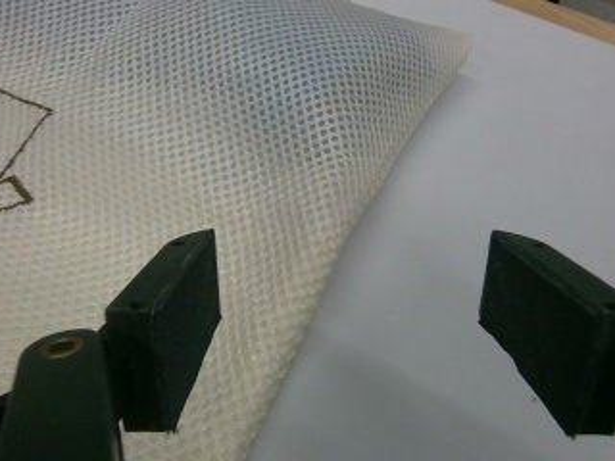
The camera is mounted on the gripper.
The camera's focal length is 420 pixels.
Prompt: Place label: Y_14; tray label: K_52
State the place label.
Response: Y_14

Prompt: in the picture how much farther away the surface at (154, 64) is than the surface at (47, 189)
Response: The surface at (154, 64) is 2.5 centimetres farther back.

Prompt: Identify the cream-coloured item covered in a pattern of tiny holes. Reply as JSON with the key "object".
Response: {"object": "mesh fabric item, possibly a bag"}

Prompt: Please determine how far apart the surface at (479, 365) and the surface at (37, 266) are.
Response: ~15.2 centimetres

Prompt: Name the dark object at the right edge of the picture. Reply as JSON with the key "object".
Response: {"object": "gripper finger"}

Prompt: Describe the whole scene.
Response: A pale mesh fabric item with some brown line markings lies on a smooth, light grey or white surface. Two dark gripper fingers reach in from the left and right sides of the view. A strip of wood-coloured edging shows in the top right corner.

